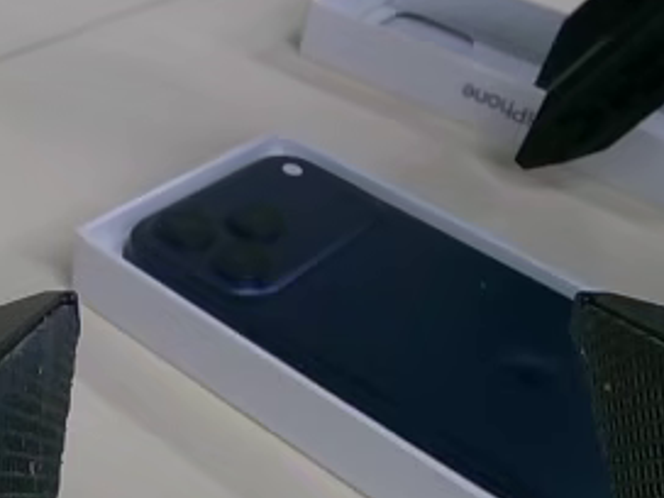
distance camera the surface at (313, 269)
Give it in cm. About 24.6 cm.
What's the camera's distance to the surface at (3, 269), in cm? The surface at (3, 269) sits about 24.7 cm away.
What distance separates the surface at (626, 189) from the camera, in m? Looks like 0.362 m.
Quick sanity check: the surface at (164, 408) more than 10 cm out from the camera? yes
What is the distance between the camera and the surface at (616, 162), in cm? Close to 36.0 cm.
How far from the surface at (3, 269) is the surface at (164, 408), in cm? ~6.3 cm
